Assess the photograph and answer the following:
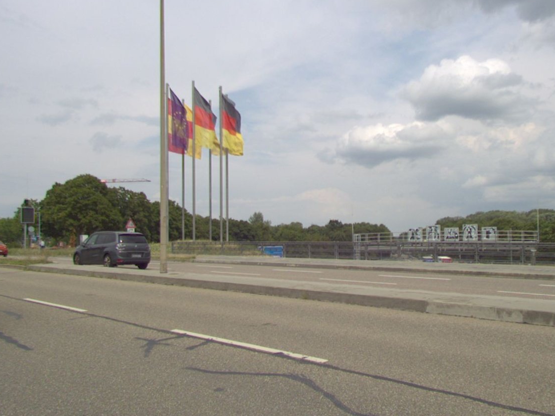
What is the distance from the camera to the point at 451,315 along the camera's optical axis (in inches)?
316

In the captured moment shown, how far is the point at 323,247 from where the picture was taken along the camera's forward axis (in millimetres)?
31308

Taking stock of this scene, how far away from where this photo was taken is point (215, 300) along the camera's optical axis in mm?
11553

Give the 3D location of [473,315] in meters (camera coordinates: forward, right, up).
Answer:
(7.79, 3.17, -1.68)

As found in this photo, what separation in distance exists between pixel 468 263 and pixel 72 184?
70.7 meters

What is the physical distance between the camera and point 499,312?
295 inches

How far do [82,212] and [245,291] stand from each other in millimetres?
73064

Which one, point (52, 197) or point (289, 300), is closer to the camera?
point (289, 300)

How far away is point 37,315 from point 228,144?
2094 inches

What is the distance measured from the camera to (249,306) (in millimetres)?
10410

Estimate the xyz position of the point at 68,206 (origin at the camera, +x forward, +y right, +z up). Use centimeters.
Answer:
(7738, -3161, 12)

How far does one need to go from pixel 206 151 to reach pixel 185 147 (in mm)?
3223

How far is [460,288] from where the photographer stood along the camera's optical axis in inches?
572

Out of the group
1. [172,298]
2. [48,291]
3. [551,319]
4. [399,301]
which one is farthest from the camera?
[48,291]

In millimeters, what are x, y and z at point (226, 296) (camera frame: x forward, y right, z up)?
(12074, -1233, -2093)

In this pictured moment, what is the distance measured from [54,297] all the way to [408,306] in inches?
371

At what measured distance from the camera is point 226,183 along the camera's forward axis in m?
64.3

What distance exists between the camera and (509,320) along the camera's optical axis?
7371 millimetres

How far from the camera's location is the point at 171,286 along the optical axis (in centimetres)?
1376

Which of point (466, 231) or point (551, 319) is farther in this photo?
point (466, 231)

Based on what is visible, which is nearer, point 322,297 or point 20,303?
point 322,297

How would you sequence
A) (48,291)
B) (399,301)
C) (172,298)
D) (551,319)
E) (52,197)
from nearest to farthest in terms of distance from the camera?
(551,319) → (399,301) → (172,298) → (48,291) → (52,197)

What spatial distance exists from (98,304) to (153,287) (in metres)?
2.65
